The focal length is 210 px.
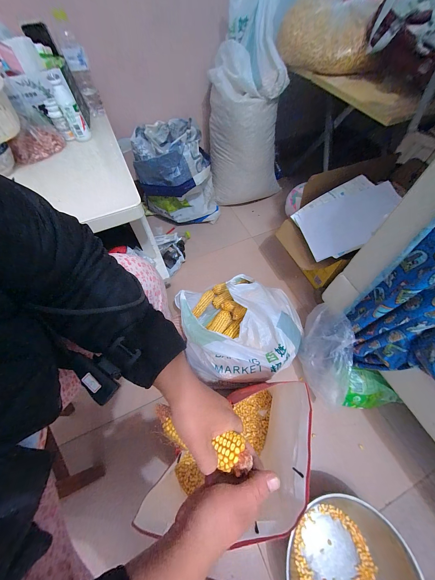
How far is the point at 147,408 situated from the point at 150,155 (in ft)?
2.966

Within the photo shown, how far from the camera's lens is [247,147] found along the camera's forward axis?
2.818 feet

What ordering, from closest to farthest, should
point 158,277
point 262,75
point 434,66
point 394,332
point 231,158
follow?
point 158,277, point 394,332, point 434,66, point 262,75, point 231,158

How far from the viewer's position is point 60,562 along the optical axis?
27.0 centimetres

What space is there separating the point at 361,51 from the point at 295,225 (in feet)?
1.829

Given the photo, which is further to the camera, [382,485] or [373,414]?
[373,414]

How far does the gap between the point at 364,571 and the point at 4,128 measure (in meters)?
1.391

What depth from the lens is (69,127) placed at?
65.4cm

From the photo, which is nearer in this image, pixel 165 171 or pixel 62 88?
pixel 62 88

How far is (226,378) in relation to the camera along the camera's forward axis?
59.7 cm

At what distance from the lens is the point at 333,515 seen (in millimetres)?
554

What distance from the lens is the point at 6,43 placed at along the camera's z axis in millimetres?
604

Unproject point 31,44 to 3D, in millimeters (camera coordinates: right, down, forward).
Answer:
(-568, -747, 633)

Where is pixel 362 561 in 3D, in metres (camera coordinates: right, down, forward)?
(0.356, 0.665, 0.509)

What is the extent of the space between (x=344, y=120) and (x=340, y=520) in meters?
1.376

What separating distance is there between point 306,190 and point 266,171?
0.234 metres

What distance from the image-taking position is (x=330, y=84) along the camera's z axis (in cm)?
76.8

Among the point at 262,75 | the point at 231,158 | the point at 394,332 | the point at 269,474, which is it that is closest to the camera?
the point at 269,474

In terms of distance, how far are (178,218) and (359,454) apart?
1127 millimetres

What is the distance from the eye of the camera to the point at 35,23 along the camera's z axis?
2.137ft

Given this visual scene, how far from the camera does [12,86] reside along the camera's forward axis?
594 millimetres

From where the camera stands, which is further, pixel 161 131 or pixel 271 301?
pixel 161 131

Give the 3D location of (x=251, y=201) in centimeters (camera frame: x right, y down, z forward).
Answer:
(18.8, -48.9, 115.0)
